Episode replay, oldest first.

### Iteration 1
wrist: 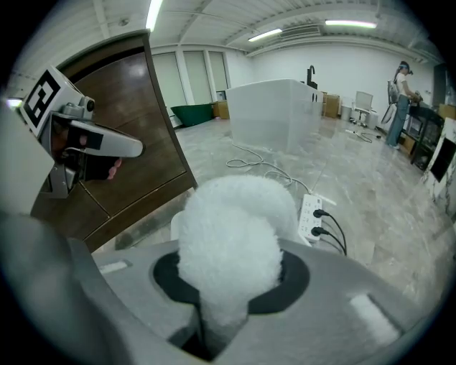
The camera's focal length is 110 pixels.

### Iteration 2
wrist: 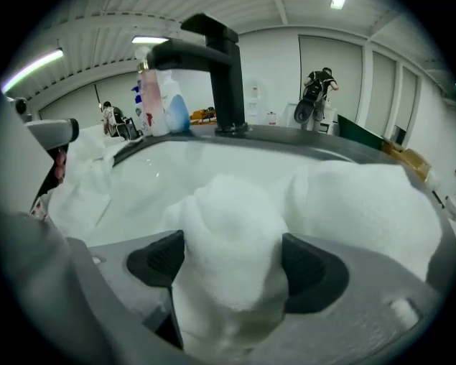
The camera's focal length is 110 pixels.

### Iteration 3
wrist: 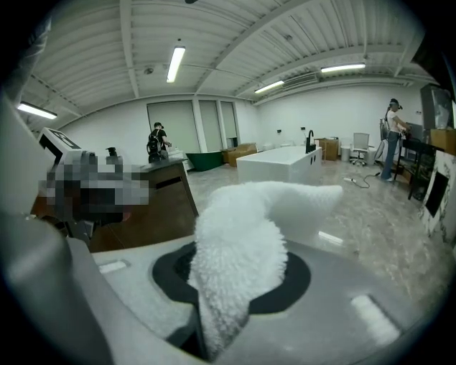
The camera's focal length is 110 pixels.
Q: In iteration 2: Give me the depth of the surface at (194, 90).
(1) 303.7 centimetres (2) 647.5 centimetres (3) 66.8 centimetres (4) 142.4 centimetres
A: 1
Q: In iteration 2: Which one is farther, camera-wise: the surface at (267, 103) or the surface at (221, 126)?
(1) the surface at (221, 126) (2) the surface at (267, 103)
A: 2
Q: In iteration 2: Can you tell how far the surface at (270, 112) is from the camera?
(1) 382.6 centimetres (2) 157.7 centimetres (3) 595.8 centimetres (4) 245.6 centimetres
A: 4
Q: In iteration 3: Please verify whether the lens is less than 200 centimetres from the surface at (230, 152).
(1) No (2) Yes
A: 1
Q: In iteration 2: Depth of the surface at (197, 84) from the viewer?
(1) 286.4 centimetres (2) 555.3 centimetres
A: 1
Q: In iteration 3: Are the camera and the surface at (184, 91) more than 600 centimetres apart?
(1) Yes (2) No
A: 2
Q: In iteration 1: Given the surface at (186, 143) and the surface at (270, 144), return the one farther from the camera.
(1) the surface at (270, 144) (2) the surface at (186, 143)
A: 2
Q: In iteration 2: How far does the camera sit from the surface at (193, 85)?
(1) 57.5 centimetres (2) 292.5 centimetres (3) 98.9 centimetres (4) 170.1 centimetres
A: 2
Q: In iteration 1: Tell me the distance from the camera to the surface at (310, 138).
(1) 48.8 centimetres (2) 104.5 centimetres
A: 2
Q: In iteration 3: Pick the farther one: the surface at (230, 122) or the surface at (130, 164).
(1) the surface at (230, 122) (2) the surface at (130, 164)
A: 1
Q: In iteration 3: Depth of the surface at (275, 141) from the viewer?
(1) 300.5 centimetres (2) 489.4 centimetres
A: 2
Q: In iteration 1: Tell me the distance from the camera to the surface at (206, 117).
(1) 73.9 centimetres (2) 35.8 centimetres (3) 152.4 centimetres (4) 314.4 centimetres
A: 4
